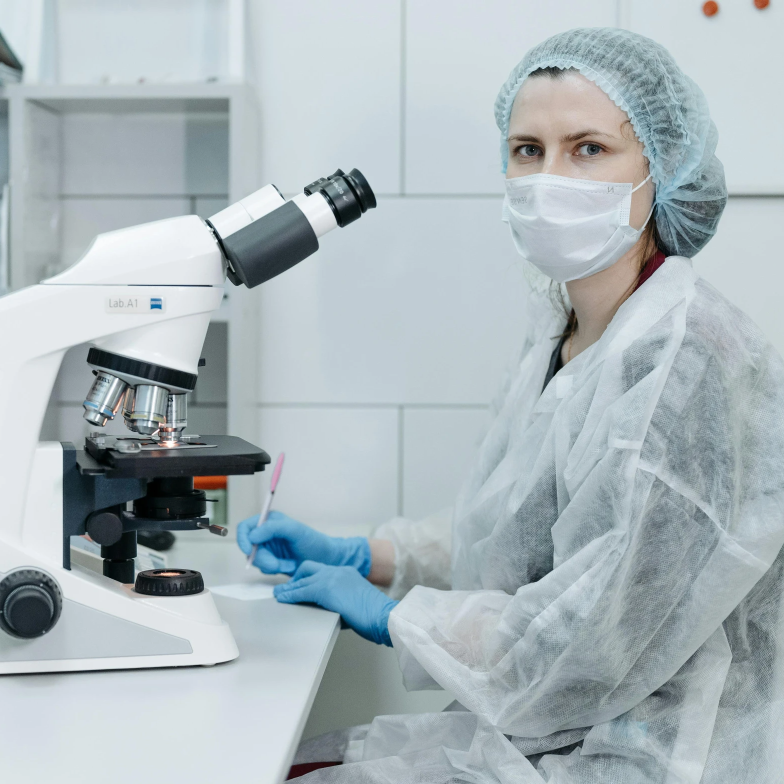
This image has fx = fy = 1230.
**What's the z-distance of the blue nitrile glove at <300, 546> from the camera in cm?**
126.3 cm

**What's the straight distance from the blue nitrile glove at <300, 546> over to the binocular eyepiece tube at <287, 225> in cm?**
42.5 cm

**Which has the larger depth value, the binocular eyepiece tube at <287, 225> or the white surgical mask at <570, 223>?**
The white surgical mask

